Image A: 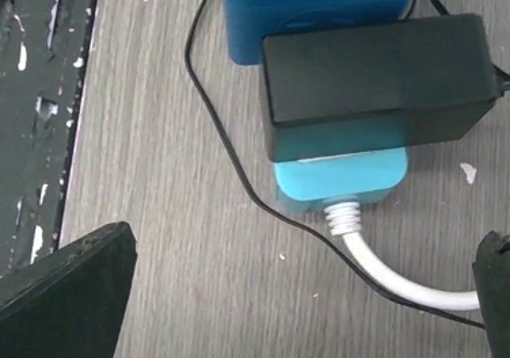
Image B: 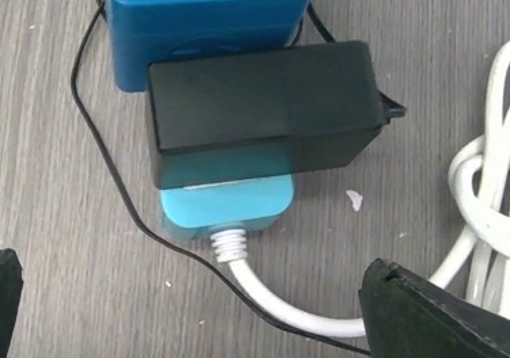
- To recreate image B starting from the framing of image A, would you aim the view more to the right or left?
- Right
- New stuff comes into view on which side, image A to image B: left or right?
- Right
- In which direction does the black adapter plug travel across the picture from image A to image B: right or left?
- Left
